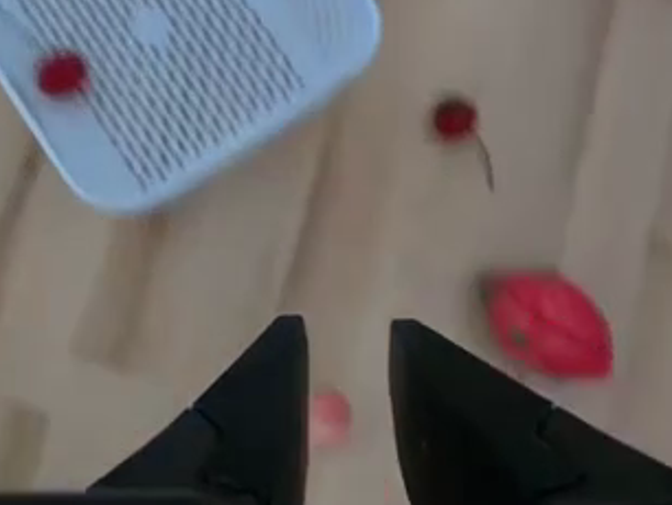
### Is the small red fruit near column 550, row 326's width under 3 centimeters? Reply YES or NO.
NO.

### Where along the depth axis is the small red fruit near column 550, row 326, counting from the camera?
12.9 inches.

